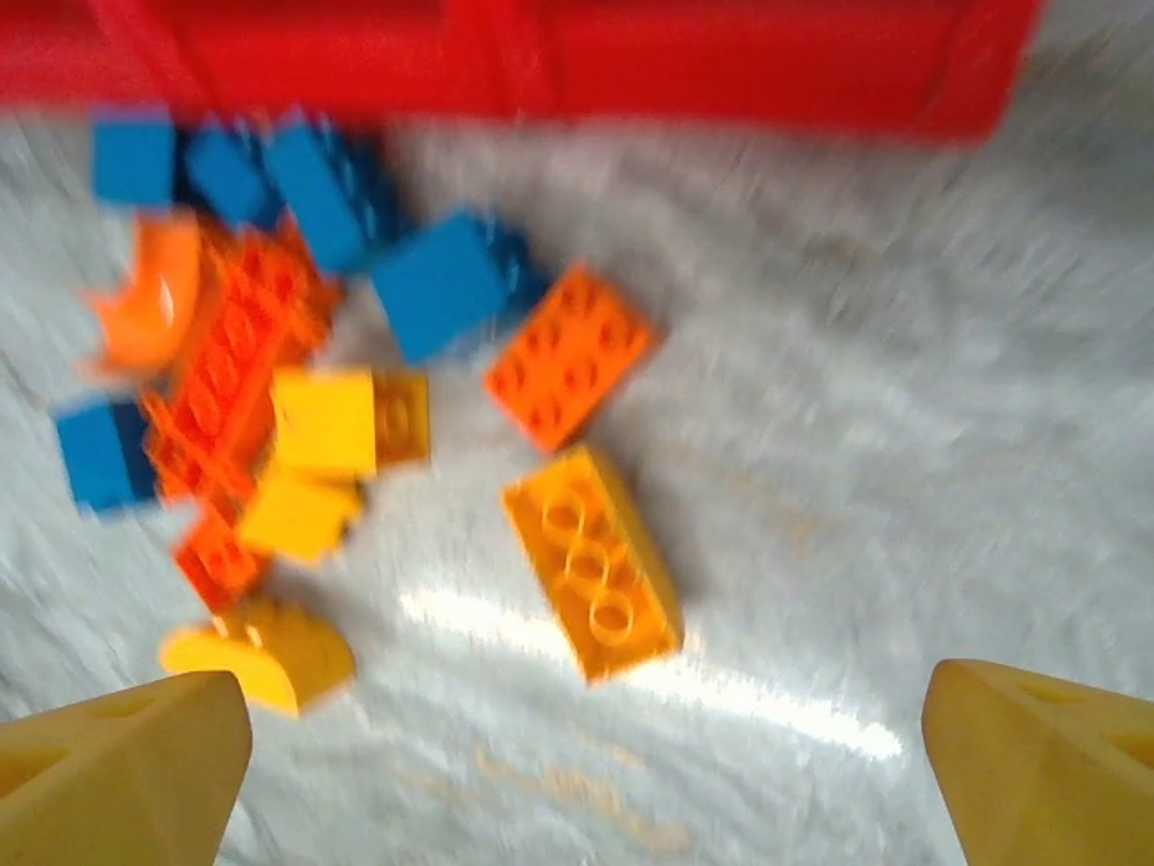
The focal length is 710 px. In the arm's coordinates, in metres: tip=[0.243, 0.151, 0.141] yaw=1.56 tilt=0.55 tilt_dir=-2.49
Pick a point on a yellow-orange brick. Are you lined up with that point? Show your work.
Yellow-orange brick: at (592, 563)
Going straight down, the gripper lands at: (733, 542)
Gap right in the picture: about -0.040 m
Gap up in the picture: about -0.005 m
Picture right, in the arm's axes = (cos(yaw), sin(yaw)) = (cos(1.56), sin(1.56)) = (0.011, 1.000)
Picture up, in the arm's axes = (-sin(yaw), cos(yaw)) = (-1.000, 0.011)
Move = gap right * picture right + gap up * picture up = -0.040 * (0.011, 1.000) + (-0.005) * (-1.000, 0.011) = (0.005, -0.040) m
Target = tip + move = (0.243, 0.151) + (0.005, -0.040) = (0.248, 0.111) m
Length of the move = sqrt(0.005^2 + (-0.040)^2) = 0.040 m
Lined up (within 0.02 m)? 0.040 >= 0.02, so no
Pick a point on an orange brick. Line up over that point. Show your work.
Orange brick: at (568, 379)
Going straight down, the gripper lands at: (733, 542)
Gap right in the picture: about -0.043 m
Gap up in the picture: about 0.049 m
Picture right, in the arm's axes = (cos(yaw), sin(yaw)) = (cos(1.56), sin(1.56)) = (0.011, 1.000)
Picture up, in the arm's axes = (-sin(yaw), cos(yaw)) = (-1.000, 0.011)
Move = gap right * picture right + gap up * picture up = -0.043 * (0.011, 1.000) + 0.049 * (-1.000, 0.011) = (-0.049, -0.042) m
Target = tip + move = (0.243, 0.151) + (-0.049, -0.042) = (0.194, 0.109) m
Length of the move = sqrt((-0.049)^2 + (-0.042)^2) = 0.065 m
Lined up to begin with (within 0.02 m)? 0.065 >= 0.02, so no
